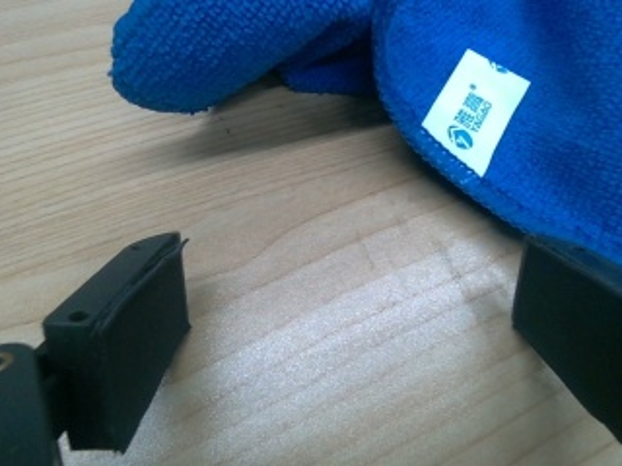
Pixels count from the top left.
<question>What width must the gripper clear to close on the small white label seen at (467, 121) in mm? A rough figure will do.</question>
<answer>23 mm</answer>
